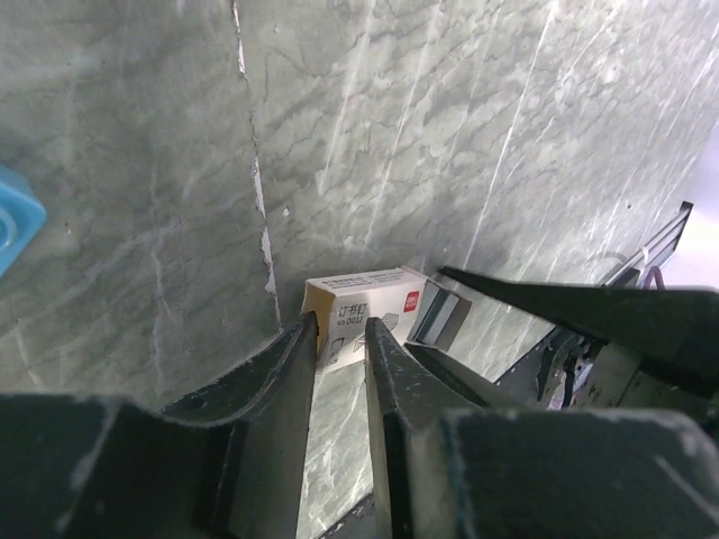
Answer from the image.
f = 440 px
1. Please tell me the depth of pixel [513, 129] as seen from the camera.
~20.8cm.
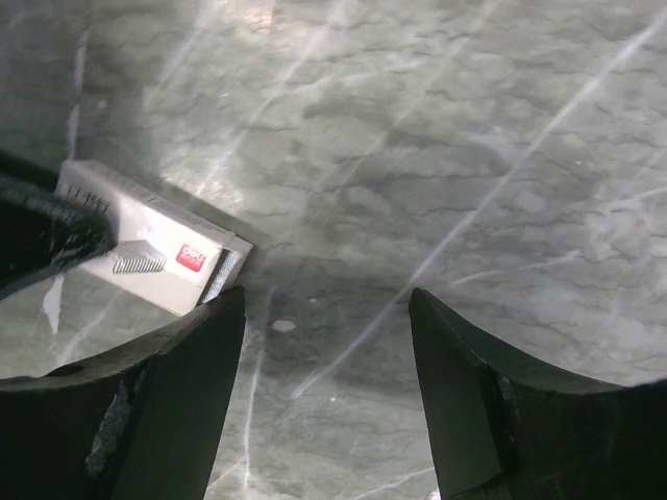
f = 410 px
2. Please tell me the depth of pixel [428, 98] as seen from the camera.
~12.9cm.
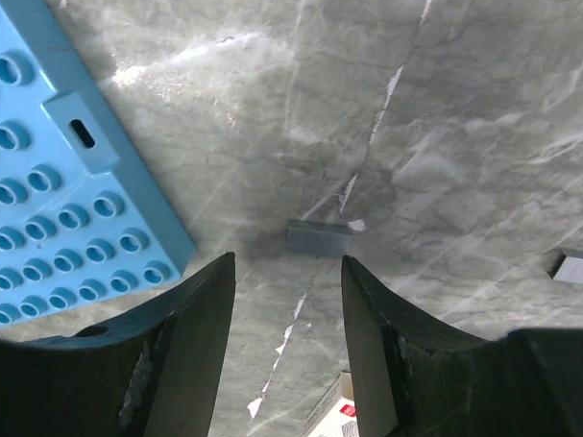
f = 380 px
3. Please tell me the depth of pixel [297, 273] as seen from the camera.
~16.8cm.
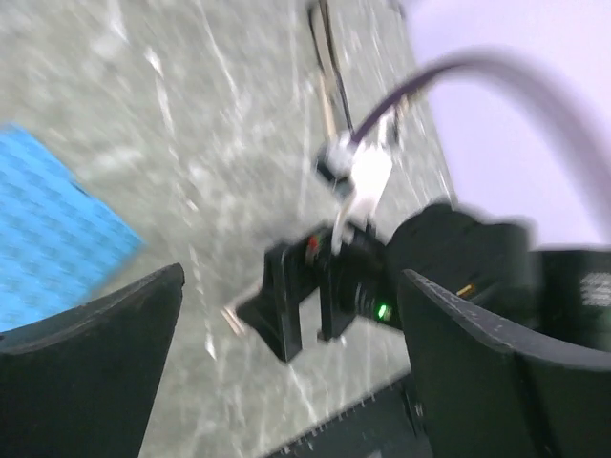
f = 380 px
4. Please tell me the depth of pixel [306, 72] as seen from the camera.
~55.5cm.
